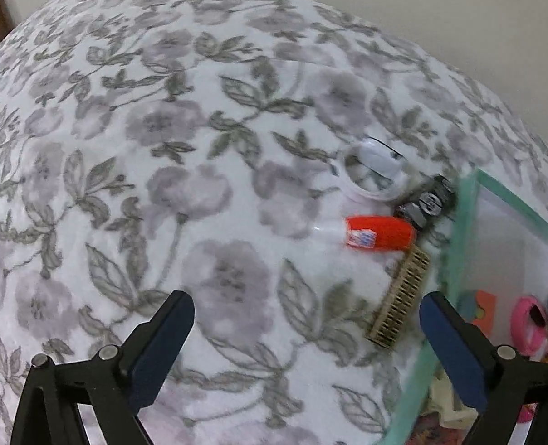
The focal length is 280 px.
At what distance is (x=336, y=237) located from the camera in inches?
7.71

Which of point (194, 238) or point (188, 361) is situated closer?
point (188, 361)

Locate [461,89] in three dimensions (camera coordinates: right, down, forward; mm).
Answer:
(249, -182, 283)

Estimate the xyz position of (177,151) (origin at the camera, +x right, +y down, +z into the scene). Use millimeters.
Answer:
(-82, -58, 218)

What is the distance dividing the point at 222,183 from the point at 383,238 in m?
0.127

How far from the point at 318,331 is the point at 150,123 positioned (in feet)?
0.725

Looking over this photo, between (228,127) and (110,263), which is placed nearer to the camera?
(110,263)

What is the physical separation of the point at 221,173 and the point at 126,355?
16.5cm

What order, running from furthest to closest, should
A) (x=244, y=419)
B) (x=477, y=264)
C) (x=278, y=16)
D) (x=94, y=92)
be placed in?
(x=278, y=16)
(x=94, y=92)
(x=477, y=264)
(x=244, y=419)

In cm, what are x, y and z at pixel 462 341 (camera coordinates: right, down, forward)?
(5.9, 3.9, 6.8)

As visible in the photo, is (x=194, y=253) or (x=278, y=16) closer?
(x=194, y=253)

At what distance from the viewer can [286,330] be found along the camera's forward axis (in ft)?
0.603

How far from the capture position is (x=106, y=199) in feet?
0.653

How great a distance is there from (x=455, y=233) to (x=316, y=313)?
5.59 inches

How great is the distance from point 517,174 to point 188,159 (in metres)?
0.379

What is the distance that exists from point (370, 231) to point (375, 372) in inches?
4.26

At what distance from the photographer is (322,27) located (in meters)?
0.287

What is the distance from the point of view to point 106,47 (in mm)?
255

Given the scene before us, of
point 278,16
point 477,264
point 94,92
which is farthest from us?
point 278,16

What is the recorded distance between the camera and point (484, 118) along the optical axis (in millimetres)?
273

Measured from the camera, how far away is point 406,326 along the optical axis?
0.189 metres

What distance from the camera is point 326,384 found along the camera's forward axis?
173mm

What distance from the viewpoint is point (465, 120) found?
0.264m
